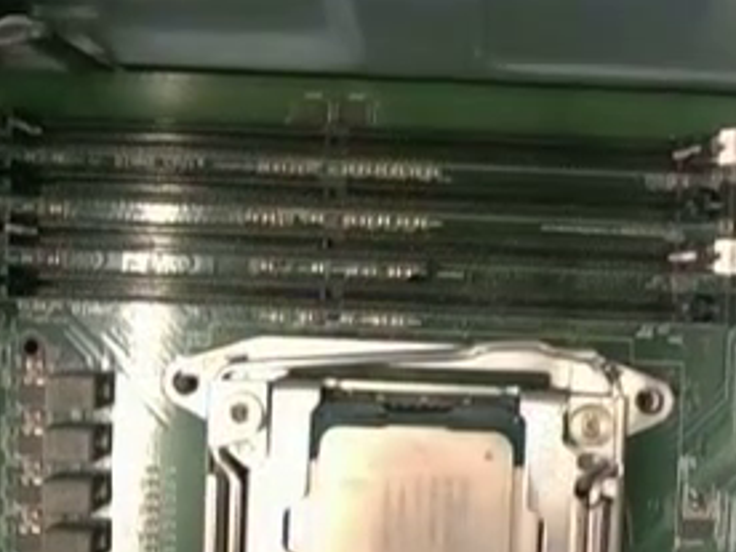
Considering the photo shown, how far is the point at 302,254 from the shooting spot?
0.706 ft

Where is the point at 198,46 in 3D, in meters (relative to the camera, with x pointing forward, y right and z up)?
(0.209, -0.032, 0.044)

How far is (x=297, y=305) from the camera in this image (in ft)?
0.707

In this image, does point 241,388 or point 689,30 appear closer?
point 689,30

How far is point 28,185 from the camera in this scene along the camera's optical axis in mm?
216

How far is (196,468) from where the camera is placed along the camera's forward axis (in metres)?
0.217

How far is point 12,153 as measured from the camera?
0.214m

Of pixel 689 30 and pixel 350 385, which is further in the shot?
pixel 350 385

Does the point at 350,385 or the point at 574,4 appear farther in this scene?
the point at 350,385

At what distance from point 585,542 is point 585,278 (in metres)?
0.053

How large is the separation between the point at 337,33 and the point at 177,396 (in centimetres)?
7.9

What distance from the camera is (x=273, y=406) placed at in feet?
0.689

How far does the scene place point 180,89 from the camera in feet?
0.720

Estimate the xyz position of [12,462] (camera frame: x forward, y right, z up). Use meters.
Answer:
(0.219, -0.072, -0.038)

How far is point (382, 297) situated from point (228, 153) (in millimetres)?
42

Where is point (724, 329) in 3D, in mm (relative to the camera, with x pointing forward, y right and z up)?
(211, 73, -11)

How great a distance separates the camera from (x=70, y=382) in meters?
0.212

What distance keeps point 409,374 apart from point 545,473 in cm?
3.3

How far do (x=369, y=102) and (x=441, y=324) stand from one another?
0.155 feet

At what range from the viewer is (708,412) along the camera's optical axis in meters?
0.211

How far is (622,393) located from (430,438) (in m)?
0.040
